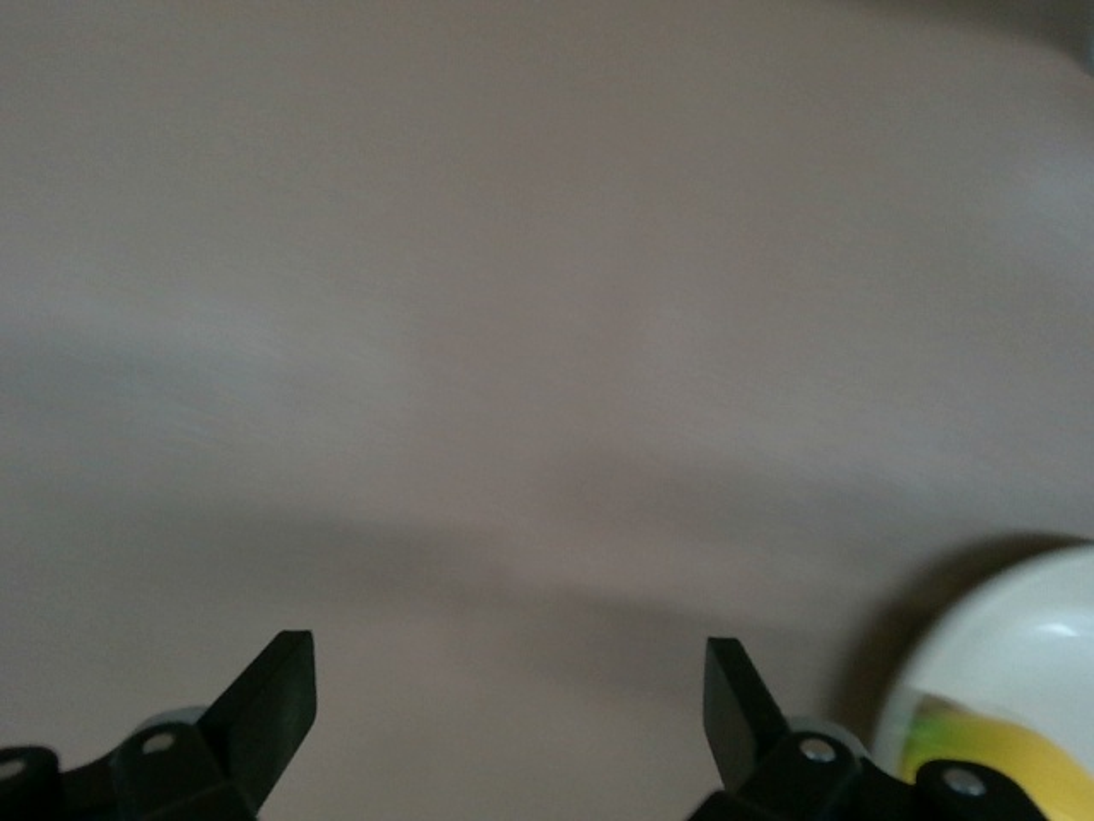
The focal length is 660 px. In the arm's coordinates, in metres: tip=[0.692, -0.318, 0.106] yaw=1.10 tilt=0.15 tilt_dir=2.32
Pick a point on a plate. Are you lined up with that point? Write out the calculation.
Plate: at (1026, 635)
Where the gripper would land: (514, 585)
Offset right in the picture ~ 0.205 m
Offset up in the picture ~ -0.024 m
Picture right, in the arm's axes = (cos(yaw), sin(yaw)) = (cos(1.10), sin(1.10)) = (0.454, 0.891)
Picture up, in the arm's axes = (-sin(yaw), cos(yaw)) = (-0.891, 0.454)
Move = offset right * picture right + offset up * picture up = 0.205 * (0.454, 0.891) + (-0.024) * (-0.891, 0.454) = (0.114, 0.172) m
Target = tip + move = (0.692, -0.318) + (0.114, 0.172) = (0.806, -0.146) m
Distance to move = sqrt(0.114**2 + 0.172**2) = 0.206 m
Lined up (within 0.02 m)? 0.206 >= 0.02, so no
